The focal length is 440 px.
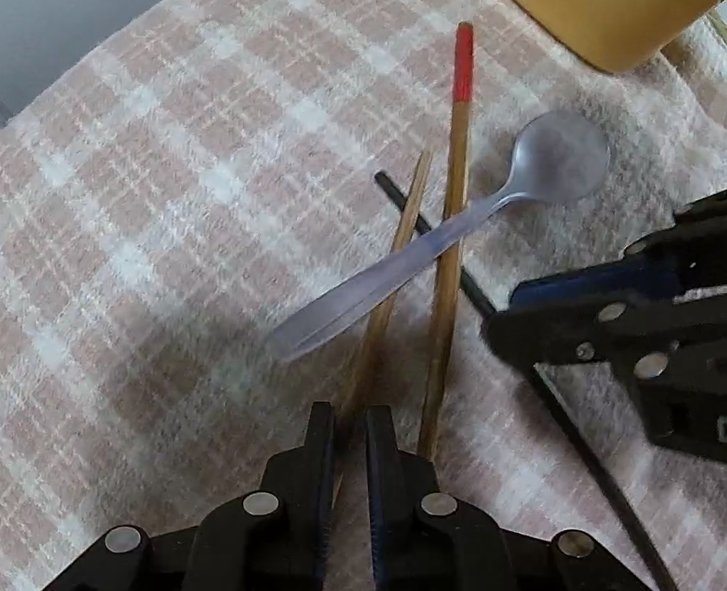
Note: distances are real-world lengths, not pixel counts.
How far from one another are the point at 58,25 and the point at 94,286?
0.234 meters

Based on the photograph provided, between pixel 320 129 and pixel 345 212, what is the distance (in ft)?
0.098

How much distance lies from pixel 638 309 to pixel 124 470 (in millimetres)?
141

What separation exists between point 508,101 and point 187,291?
13.4cm

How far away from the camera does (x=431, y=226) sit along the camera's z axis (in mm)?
137

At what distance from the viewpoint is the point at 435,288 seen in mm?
133

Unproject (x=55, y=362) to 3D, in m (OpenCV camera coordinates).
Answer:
(-0.092, 0.020, 0.108)

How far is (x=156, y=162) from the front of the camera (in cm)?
12.4

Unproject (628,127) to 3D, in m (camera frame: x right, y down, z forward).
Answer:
(0.121, -0.077, 0.165)

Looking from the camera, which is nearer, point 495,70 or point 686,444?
point 686,444

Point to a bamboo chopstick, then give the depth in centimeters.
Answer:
[384,312], 12.9 centimeters

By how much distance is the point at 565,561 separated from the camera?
0.199 ft

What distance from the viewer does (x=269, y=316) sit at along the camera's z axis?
123 millimetres

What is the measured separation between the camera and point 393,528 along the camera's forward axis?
0.074m

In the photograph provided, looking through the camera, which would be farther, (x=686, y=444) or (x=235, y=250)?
(x=235, y=250)

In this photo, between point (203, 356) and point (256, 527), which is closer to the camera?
point (256, 527)

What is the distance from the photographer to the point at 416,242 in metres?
0.135

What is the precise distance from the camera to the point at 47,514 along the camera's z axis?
0.098m

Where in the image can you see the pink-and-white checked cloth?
[73,253]
